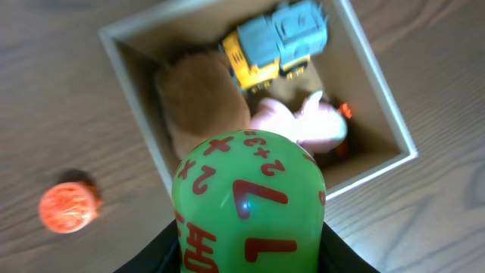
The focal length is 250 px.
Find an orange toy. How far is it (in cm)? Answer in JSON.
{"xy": [70, 205], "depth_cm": 25.4}
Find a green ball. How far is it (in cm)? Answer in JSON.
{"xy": [248, 186], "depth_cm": 6.3}
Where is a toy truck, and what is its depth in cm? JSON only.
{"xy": [270, 46], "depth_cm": 22.2}
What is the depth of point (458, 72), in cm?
30.1
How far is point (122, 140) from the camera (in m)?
0.28
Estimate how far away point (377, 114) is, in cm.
20.7
